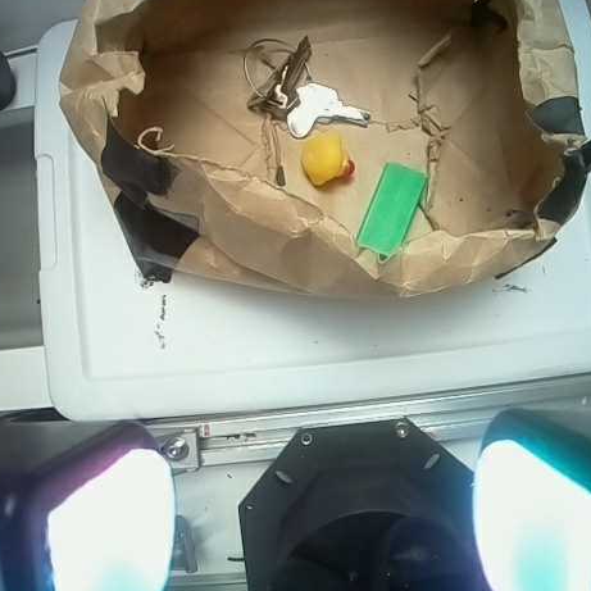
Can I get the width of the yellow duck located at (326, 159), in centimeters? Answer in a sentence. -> The span of the yellow duck located at (326, 159) from edge to edge is 2.9 cm.
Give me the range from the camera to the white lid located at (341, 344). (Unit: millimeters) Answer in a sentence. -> The z-distance from the camera to the white lid located at (341, 344) is 283 mm.
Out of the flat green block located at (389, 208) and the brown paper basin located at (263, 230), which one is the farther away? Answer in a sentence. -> Between the flat green block located at (389, 208) and the brown paper basin located at (263, 230), the object deeper in the scene is the flat green block.
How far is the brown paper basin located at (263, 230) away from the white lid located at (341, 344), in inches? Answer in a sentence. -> The vector from the brown paper basin located at (263, 230) to the white lid located at (341, 344) has a length of 4.7 in.
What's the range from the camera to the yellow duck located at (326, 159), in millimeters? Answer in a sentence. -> Relative to the camera, the yellow duck located at (326, 159) sits at a depth of 271 mm.
